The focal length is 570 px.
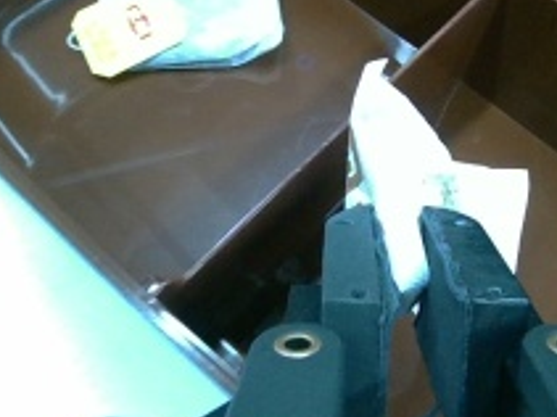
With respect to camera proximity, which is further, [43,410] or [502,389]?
[43,410]

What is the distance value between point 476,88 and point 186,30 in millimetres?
95

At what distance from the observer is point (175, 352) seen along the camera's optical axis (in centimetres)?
15.9

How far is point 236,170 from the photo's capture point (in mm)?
174

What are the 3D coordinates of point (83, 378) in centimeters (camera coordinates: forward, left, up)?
(15.7, 5.1, -4.5)

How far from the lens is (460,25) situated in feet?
0.477

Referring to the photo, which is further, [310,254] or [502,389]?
[310,254]

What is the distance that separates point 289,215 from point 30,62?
0.107 meters

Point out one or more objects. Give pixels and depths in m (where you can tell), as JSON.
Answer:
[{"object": "white tea bag", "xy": [410, 178]}, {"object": "orange tag", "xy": [120, 38], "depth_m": 0.186}]

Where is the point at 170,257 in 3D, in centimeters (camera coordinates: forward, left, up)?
(16.4, 2.9, -1.4)

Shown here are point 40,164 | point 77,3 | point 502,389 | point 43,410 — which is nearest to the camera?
point 502,389

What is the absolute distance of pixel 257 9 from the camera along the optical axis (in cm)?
18.8

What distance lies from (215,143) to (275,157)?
0.019 meters

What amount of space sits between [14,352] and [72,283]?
0.074ft

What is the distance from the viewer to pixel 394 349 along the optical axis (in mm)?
153

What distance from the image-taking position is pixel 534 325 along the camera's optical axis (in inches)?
2.66

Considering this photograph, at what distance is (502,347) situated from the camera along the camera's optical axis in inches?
2.70

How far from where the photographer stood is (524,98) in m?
0.172
